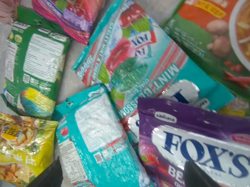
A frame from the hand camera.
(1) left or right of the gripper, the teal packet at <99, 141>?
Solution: Left
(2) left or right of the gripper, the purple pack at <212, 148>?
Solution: Right
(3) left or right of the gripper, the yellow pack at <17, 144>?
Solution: Left
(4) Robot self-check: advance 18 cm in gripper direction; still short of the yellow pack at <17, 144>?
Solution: No
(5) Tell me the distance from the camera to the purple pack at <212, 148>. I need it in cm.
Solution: 12.7 cm
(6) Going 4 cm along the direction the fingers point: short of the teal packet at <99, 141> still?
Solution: Yes
